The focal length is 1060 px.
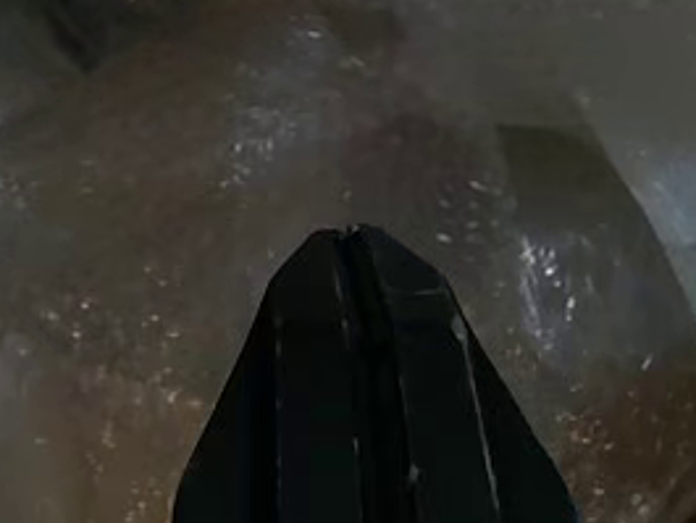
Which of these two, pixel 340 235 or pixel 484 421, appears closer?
pixel 484 421

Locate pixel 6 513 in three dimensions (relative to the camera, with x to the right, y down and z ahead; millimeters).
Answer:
(-114, 84, 356)

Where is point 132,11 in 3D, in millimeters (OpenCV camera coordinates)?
(-76, -89, 363)

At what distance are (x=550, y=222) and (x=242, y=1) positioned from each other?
0.14 meters

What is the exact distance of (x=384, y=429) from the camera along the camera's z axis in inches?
3.14

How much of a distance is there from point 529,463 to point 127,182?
1.043ft

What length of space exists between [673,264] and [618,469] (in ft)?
0.28

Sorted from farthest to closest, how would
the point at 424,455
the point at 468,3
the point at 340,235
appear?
the point at 468,3 > the point at 340,235 > the point at 424,455

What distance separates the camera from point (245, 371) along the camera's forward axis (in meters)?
0.09

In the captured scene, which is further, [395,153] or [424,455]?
[395,153]

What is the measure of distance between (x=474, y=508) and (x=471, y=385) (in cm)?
1.1

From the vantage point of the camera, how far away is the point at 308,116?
15.19 inches

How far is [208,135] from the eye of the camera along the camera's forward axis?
384mm

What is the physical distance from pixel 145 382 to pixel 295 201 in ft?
0.28

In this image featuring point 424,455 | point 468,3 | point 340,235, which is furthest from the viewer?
point 468,3

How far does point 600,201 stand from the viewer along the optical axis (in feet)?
1.36

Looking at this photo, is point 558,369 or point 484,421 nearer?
point 484,421

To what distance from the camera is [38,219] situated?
373mm

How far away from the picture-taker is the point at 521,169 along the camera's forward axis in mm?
411

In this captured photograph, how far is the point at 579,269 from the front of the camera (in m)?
0.41

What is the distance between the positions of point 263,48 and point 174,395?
13.0 cm

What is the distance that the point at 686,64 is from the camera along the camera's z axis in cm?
41.2

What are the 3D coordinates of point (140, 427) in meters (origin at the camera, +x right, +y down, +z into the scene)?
(-0.072, 0.057, 0.368)
